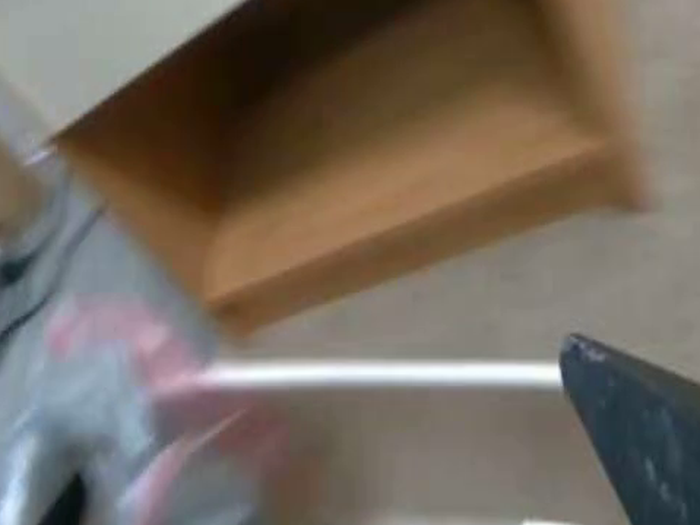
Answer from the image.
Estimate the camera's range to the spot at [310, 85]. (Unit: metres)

Close to 0.764 metres.

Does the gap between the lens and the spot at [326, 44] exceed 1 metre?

no

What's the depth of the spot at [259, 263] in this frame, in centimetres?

Around 69.5 centimetres.

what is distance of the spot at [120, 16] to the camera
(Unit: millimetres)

Close to 494 millimetres.

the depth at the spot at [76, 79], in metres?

0.530 metres.

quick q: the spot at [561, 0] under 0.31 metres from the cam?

no

